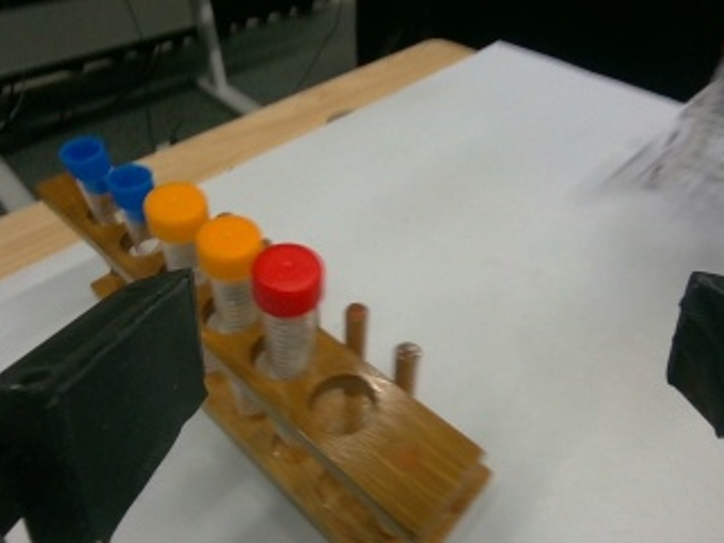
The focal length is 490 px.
Could the gripper sweep through the whole right half of the photo and hit the blue-capped tube located at 84,154?
A: no
B: yes
A
Suppose something hits the red cap located at 288,265 on the side opposite the blue-capped tube located at 84,154. Does the red cap located at 288,265 move right or left in the image?
A: right
B: left
B
